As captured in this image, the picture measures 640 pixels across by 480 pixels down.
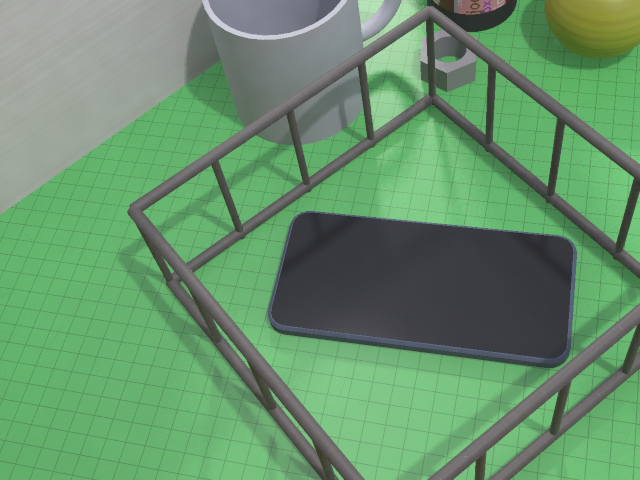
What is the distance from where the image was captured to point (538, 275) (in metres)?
0.464

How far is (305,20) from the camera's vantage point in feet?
1.842

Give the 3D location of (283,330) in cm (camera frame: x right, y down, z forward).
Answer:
(-1.9, 4.6, 46.8)

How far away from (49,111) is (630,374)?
0.337 meters

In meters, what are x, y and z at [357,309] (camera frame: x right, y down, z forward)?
(0.019, 0.035, 0.467)

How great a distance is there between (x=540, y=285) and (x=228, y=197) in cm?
16.4

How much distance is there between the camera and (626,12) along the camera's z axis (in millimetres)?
499

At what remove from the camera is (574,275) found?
0.463m

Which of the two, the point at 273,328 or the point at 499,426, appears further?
the point at 273,328

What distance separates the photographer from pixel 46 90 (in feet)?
1.657

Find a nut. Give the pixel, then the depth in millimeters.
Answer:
(450, 70), 532 millimeters

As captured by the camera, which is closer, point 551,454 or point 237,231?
point 551,454

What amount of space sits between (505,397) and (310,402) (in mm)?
94

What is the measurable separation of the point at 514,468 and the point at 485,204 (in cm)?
14.9

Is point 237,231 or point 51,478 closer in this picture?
point 51,478

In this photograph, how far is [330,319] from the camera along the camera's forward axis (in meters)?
0.466

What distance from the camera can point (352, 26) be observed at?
49.2 cm

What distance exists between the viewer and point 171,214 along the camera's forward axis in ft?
1.718
